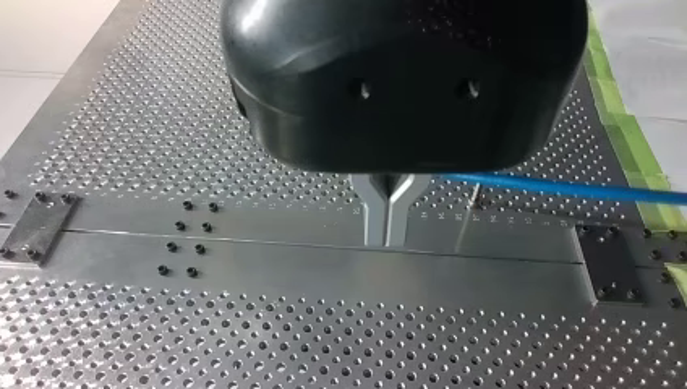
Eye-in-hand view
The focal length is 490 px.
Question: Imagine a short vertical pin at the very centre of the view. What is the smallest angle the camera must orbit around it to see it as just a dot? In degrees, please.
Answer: 42

